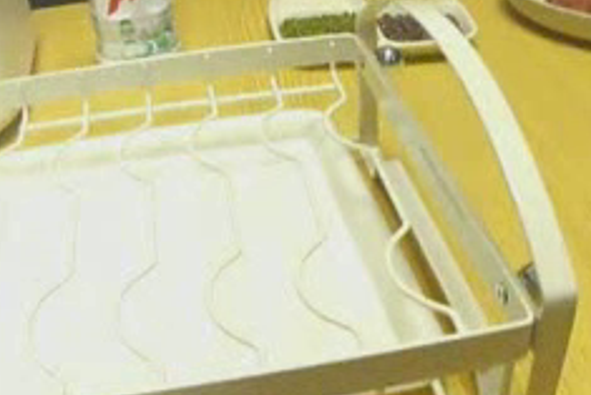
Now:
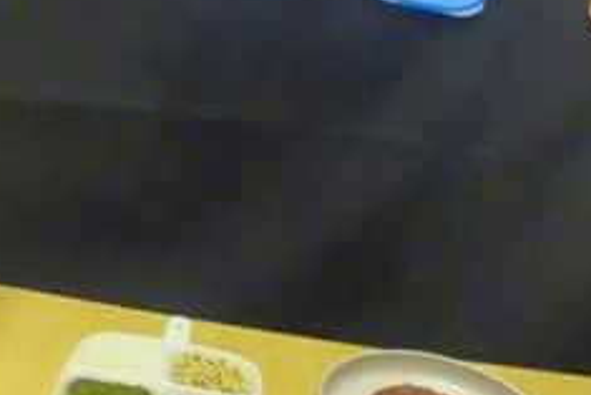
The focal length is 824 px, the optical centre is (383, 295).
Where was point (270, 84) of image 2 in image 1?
out of view
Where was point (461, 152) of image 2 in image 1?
out of view
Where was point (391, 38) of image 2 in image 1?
out of view
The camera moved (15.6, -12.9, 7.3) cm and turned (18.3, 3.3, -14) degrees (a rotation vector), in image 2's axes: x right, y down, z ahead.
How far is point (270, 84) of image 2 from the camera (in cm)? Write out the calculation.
Match in image 1: out of view, so can't triangulate
Estimated depth ~ 83.7 cm
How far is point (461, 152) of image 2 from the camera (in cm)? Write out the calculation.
Match in image 1: out of view, so can't triangulate
Estimated depth ~ 91.0 cm
